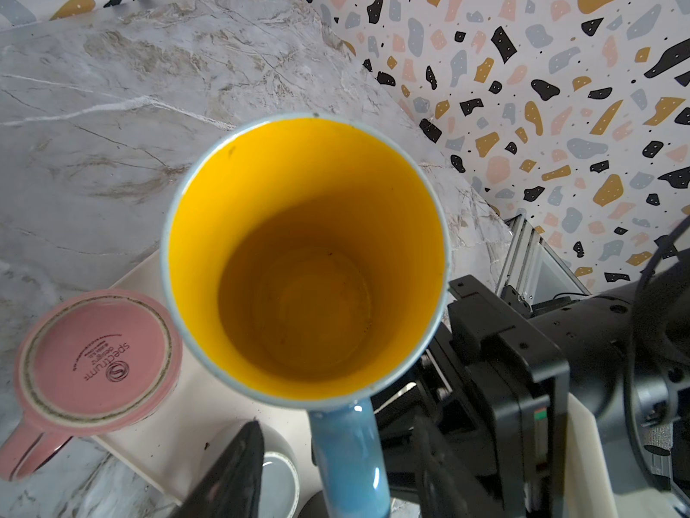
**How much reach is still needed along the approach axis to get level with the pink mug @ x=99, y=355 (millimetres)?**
~85 millimetres.

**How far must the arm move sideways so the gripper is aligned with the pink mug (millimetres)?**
Left 153 millimetres.

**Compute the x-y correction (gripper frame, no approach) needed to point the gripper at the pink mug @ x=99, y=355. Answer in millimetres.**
Left 153 millimetres, then down 40 millimetres.

